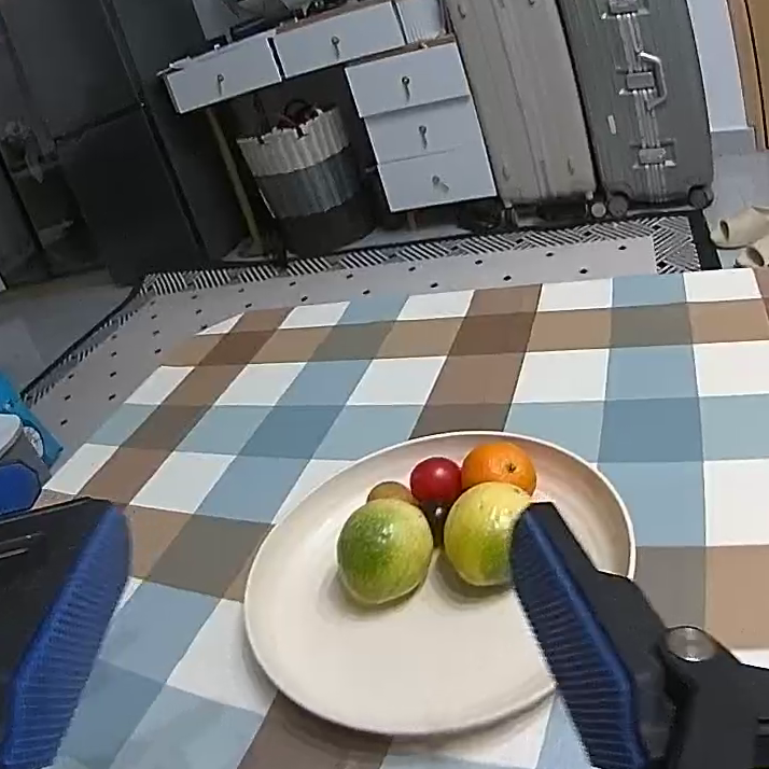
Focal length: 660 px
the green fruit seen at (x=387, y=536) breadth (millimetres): 46
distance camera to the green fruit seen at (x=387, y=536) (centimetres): 30.6
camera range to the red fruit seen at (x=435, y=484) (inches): 14.0
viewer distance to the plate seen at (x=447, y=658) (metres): 0.282
